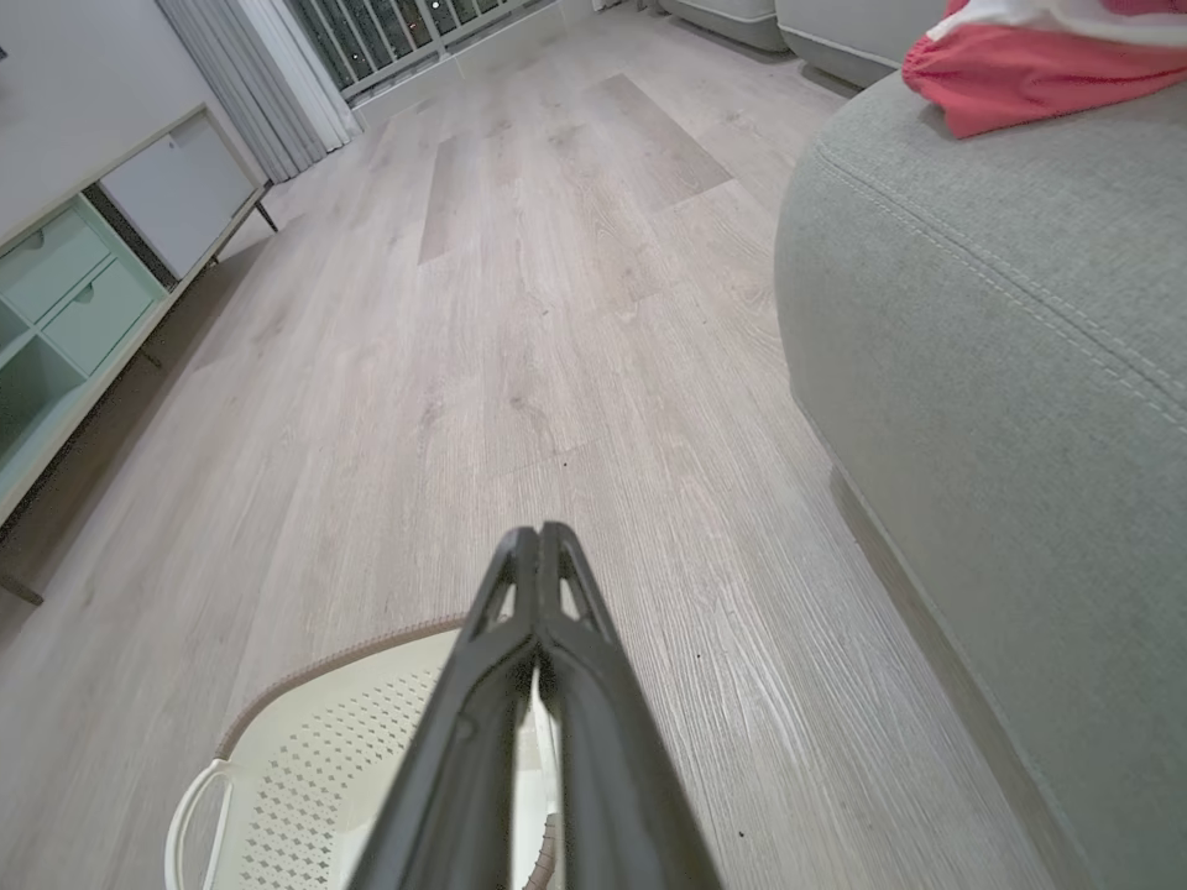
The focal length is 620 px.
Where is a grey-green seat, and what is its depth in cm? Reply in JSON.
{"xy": [1055, 276], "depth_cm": 24.2}
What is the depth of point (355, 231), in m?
2.18
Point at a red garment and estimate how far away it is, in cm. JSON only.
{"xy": [1005, 76], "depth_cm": 28.5}
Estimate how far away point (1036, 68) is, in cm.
27.6
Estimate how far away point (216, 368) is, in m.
1.75
